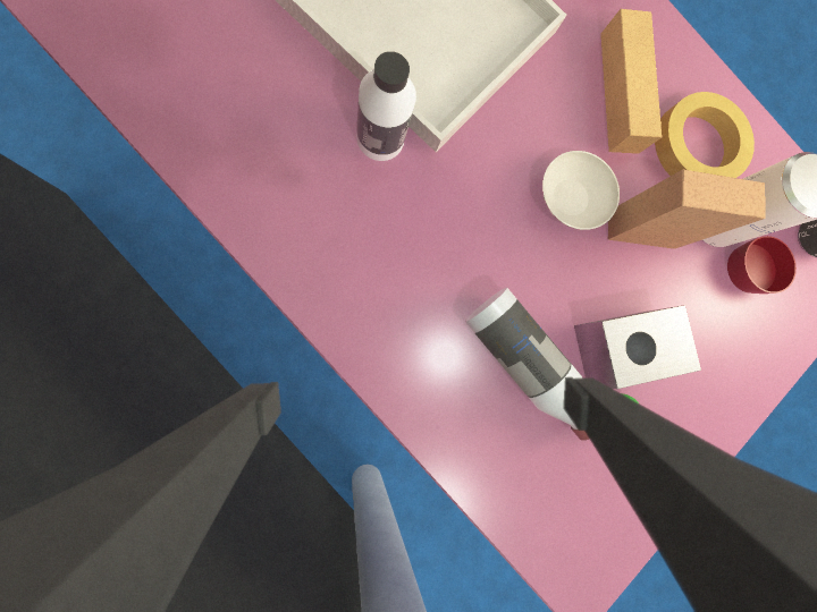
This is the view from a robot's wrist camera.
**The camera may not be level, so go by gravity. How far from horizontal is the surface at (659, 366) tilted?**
0°

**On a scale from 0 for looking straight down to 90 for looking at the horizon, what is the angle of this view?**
11°

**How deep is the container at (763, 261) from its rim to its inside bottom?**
0.02 m

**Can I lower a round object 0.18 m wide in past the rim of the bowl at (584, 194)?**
nope

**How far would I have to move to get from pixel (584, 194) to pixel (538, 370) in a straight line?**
0.22 m

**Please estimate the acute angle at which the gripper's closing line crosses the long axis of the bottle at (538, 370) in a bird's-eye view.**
51°

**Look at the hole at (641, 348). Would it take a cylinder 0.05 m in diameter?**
nope

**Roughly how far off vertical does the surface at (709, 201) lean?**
90°

